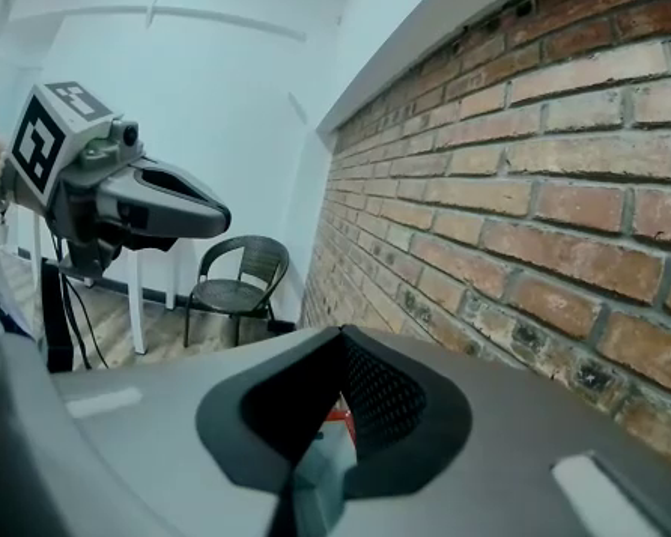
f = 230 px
Can you tell me which is farther away, point (236, 197) or point (346, 172)?

Point (236, 197)

Need to know the nearer one: point (423, 309) or point (188, 131).

Point (423, 309)

Is point (136, 182) more remote from the camera than point (167, 74)? (yes/no)

No

Check whether the distance from the camera to point (255, 87) exceeds 3 metres. (yes/no)

No

What is the direct line distance between point (423, 309) and point (255, 87)?

1.606 metres

Find the distance between point (136, 182) and point (236, 197).

1.385 metres

Give an estimate of the distance between point (346, 172) and point (188, 131).

1.113 metres

